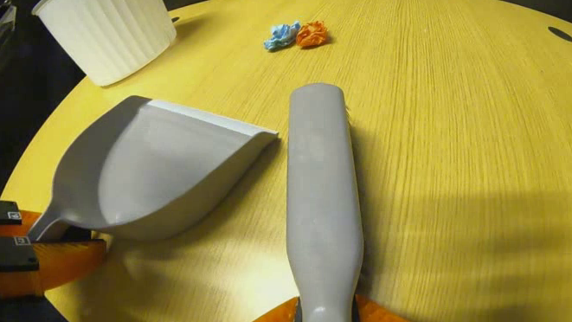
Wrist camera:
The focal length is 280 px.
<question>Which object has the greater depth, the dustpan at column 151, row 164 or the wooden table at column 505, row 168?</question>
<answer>The dustpan is further away.</answer>
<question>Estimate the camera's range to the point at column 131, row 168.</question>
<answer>That's 26.1 cm.</answer>
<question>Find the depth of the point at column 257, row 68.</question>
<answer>I'd say 32.1 cm.</answer>
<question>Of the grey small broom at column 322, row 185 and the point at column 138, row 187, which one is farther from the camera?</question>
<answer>the point at column 138, row 187</answer>
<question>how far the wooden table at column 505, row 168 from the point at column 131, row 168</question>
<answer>About 34.6 cm apart.</answer>
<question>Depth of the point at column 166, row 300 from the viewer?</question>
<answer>16.8 cm from the camera.</answer>
